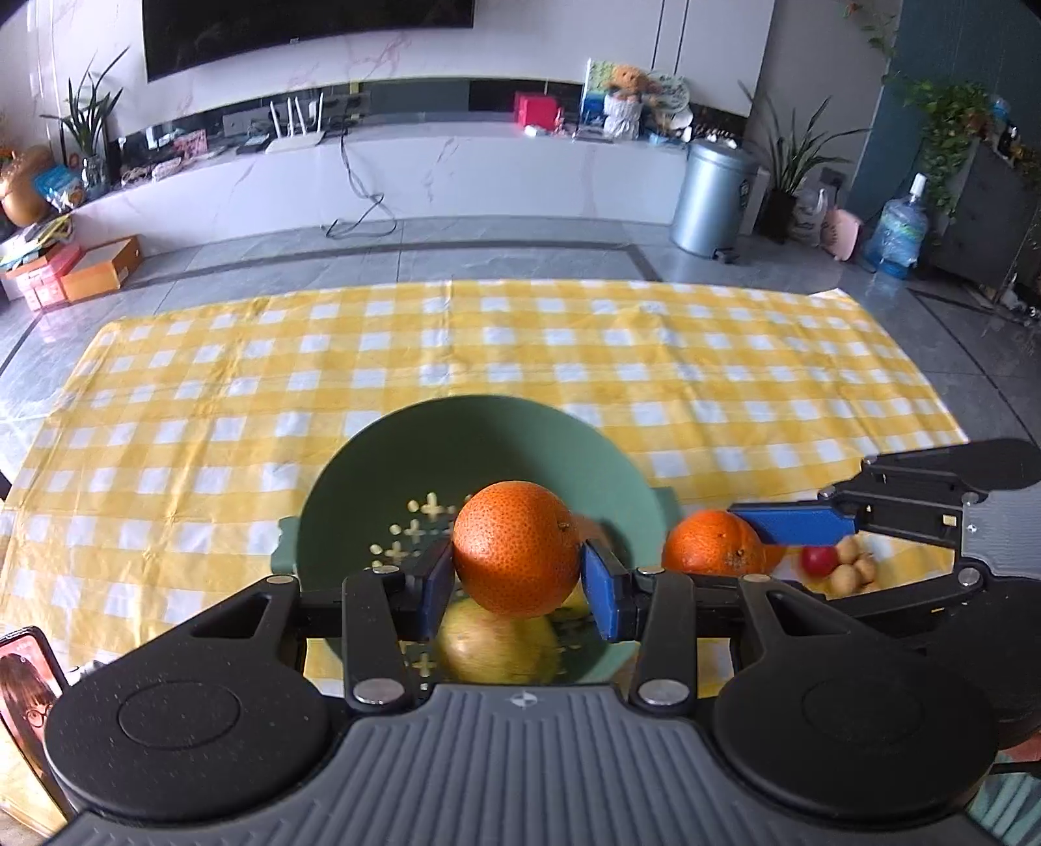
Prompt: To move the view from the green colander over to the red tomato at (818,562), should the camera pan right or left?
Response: right

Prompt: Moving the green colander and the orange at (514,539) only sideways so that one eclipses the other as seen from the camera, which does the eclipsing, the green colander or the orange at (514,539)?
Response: the orange

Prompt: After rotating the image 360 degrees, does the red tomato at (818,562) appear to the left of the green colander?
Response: no

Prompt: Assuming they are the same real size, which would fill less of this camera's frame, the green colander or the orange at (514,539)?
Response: the green colander

